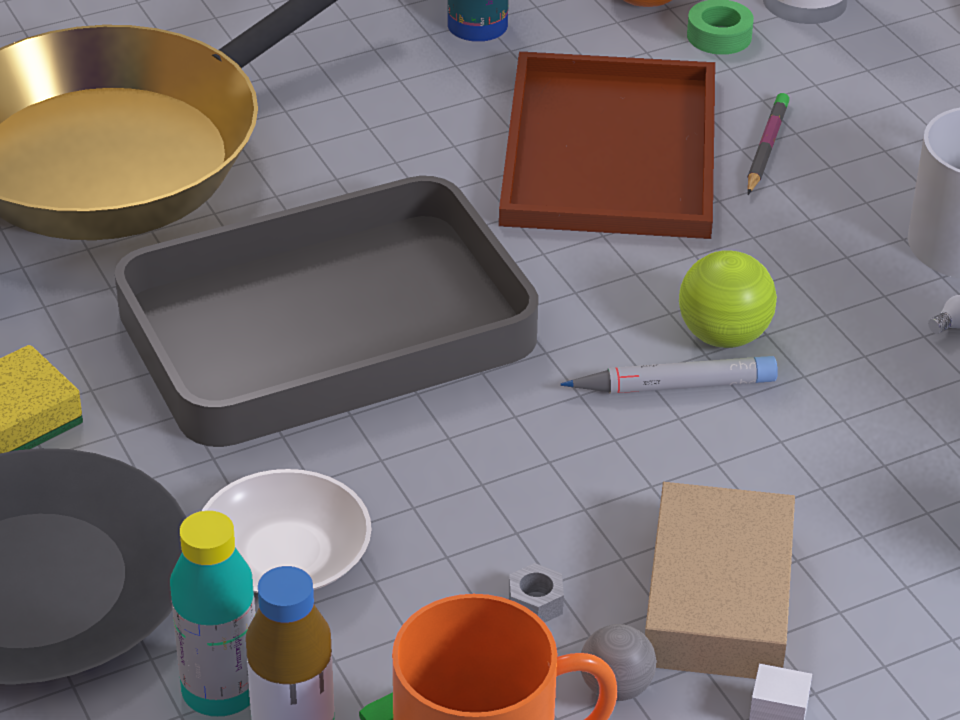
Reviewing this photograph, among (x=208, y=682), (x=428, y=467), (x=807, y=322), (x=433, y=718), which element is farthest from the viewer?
(x=807, y=322)

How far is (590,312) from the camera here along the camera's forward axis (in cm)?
168.9

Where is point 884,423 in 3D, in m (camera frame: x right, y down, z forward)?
(0.270, 0.042, 1.605)

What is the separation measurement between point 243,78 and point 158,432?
0.353 metres

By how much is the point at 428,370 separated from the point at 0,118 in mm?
448

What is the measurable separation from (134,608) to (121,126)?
0.515 meters

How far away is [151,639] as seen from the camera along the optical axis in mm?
1450

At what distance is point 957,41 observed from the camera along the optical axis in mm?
1956

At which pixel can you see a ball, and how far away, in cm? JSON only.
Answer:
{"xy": [727, 299], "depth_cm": 161.6}

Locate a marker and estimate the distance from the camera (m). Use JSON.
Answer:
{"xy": [680, 375], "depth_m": 1.617}

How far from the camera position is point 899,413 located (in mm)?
1613

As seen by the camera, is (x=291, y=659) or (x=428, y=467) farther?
(x=428, y=467)

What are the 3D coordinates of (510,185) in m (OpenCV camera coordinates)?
(0.022, -0.129, 1.774)

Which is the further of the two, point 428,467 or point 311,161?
point 311,161

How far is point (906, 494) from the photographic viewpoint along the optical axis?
1553mm

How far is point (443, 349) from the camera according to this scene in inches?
63.41

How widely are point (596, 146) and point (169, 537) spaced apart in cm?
52.0

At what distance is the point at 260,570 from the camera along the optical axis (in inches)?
58.64

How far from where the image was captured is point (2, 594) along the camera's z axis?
1.471 meters
